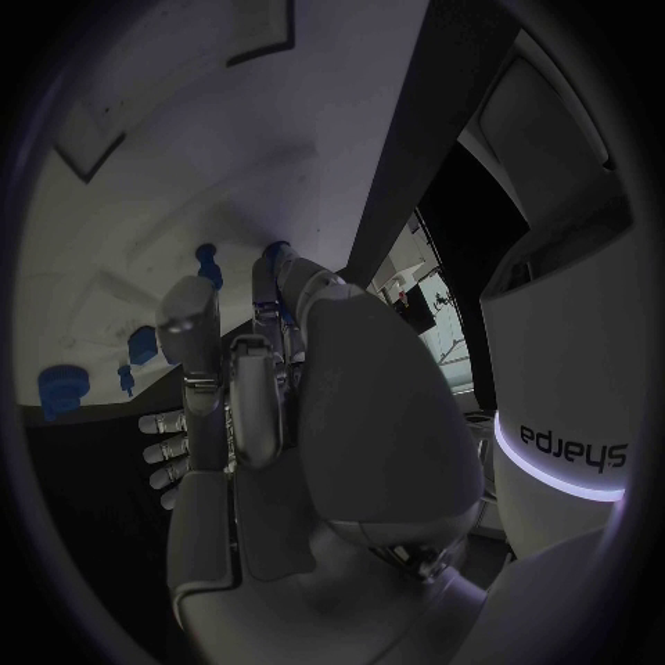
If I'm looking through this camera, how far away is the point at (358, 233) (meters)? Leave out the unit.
0.178
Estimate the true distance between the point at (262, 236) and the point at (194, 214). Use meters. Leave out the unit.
0.046
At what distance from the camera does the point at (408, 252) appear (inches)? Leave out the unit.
58.2
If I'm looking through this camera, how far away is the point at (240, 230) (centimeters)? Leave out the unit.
9.3
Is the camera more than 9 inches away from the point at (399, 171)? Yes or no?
No
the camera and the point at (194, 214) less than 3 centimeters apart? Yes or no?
No
